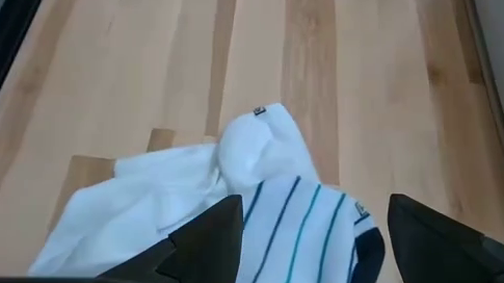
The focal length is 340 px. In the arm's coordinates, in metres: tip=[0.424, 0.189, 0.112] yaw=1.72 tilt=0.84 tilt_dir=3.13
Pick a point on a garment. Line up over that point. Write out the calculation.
Garment: pixel (313, 242)
Going straight down, the gripper lands at: (269, 260)
Offset right in the image ~ 0.027 m
Offset up in the image ~ 0.011 m
Image right, in the arm's axes = (cos(yaw), sin(yaw)) = (cos(1.72), sin(1.72)) = (-0.149, 0.989)
Image up, in the arm's axes = (-sin(yaw), cos(yaw)) = (-0.989, -0.149)
Move = offset right * image right + offset up * image up = 0.027 * (-0.149, 0.989) + 0.011 * (-0.989, -0.149) = (-0.015, 0.025) m
Goal = tip + move = (0.424, 0.189) + (-0.015, 0.025) = (0.409, 0.214) m
Distance to move = sqrt((-0.015)**2 + 0.025**2) = 0.029 m
Lined up already (within 0.02 m)? 0.029 >= 0.02, so no
